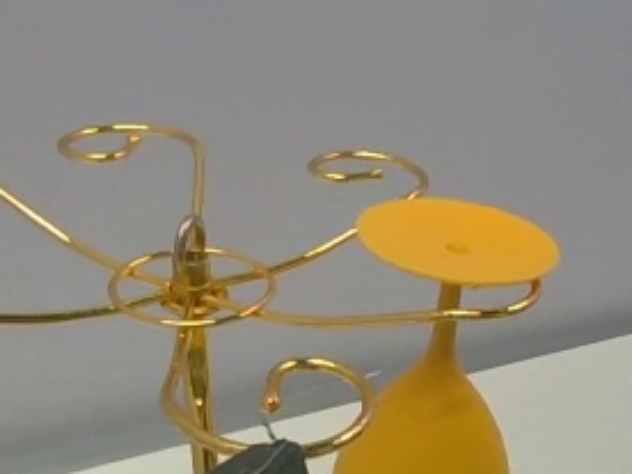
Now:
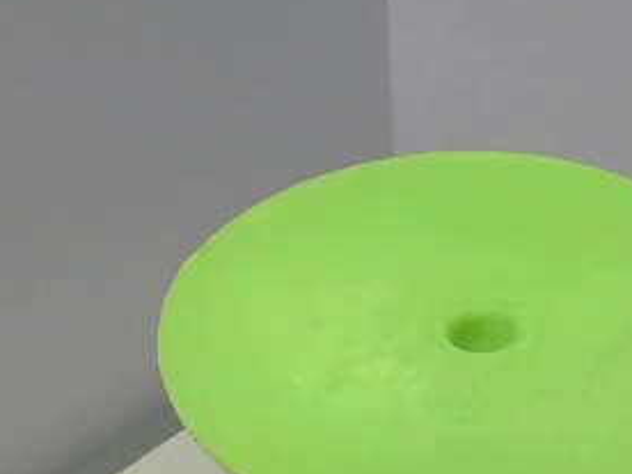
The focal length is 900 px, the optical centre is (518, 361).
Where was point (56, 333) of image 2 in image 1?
hidden
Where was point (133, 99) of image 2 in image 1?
[583, 79]
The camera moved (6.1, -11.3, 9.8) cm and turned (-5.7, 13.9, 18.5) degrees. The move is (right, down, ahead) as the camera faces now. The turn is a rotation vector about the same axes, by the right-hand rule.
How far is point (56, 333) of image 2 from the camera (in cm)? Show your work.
Same point in image 1: hidden, so can't triangulate
Estimated depth ≈ 68.8 cm
